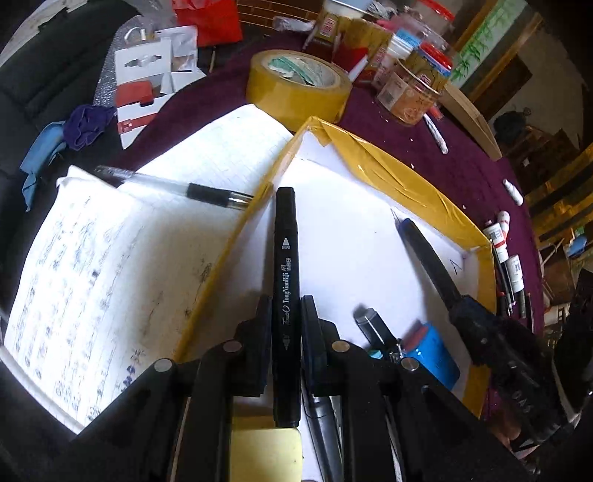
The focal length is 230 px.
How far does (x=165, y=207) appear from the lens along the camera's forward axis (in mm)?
138

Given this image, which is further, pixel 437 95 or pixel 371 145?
pixel 437 95

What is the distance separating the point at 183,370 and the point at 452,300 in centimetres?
18.1

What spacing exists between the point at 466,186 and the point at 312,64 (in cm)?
30.3

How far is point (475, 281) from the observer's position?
18.4 cm

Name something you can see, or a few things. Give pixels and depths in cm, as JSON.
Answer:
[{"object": "blue block", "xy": [432, 350], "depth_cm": 13.2}, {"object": "yellow-edged tray", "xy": [408, 178], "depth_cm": 17.4}, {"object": "black marker", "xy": [285, 260], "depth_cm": 13.0}, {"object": "tape roll", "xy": [298, 83], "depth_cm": 16.9}]

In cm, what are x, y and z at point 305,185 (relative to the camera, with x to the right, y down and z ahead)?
(1.5, -4.4, 16.9)

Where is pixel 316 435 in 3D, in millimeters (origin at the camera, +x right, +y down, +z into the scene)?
(19, 117, 103)

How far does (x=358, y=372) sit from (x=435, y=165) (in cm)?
32.3

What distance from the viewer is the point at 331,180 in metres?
0.179

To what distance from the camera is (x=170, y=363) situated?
70mm

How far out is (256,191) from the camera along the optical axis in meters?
0.165

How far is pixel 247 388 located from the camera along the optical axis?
66 millimetres

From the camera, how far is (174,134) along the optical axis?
162mm

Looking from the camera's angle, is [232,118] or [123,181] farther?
[232,118]

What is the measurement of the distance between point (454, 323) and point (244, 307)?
0.154 metres

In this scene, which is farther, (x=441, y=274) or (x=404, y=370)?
(x=441, y=274)

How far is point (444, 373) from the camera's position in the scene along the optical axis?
12.6 cm
